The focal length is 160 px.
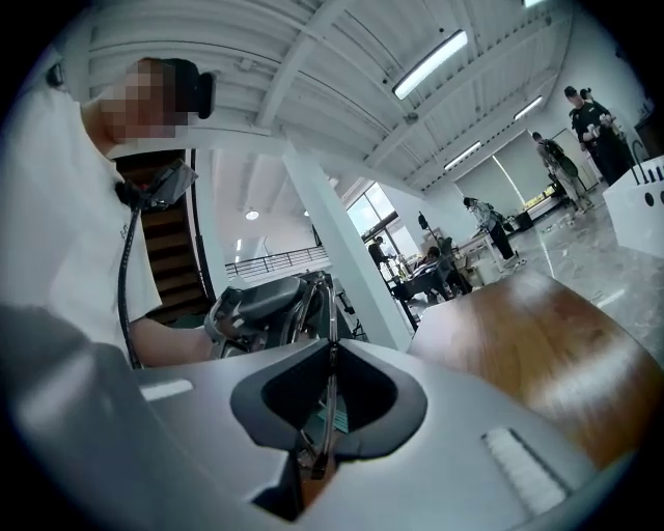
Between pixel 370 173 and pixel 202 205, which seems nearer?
pixel 202 205

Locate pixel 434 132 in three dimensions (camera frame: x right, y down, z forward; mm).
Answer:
(1968, -2572, 2222)

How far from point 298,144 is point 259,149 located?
0.408m

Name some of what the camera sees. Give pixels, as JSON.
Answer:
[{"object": "glasses", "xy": [312, 302]}]

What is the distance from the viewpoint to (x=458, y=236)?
169.10 inches

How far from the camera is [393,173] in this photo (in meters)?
3.233

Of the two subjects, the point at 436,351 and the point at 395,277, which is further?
the point at 395,277

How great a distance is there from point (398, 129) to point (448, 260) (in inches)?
86.23

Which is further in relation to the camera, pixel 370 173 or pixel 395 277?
pixel 370 173

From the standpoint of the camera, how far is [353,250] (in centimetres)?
114.1

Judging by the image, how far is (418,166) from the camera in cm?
329.6

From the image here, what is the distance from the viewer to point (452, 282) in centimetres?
196.1

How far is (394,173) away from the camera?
3.262 meters

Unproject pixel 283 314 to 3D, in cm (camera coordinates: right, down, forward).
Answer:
(-4.8, 4.9, 14.1)

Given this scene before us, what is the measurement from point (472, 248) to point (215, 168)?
7780mm

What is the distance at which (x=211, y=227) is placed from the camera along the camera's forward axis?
2.709 ft

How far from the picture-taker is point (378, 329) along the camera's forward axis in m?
1.078

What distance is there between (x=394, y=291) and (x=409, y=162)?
3176mm
